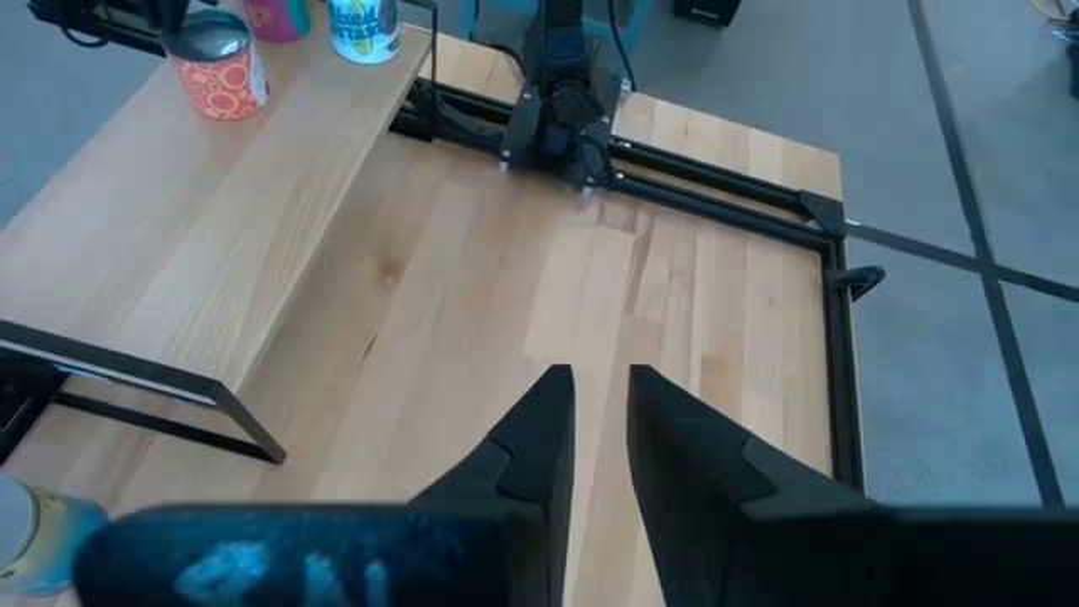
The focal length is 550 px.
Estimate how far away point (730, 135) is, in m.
0.78
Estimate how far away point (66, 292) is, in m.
0.36
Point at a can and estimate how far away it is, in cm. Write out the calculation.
Position in the image: (211, 51)
Edges: (182, 83), (253, 48)
Apparent span = √((253 − 182)² + (83 − 48)²) = 79 px
Physical span ≈ 6.2 cm
Distance = focal length × physical span ÷ apparent span = 550 × 6.2 ÷ 79 = 43.2 cm
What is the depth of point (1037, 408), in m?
1.71
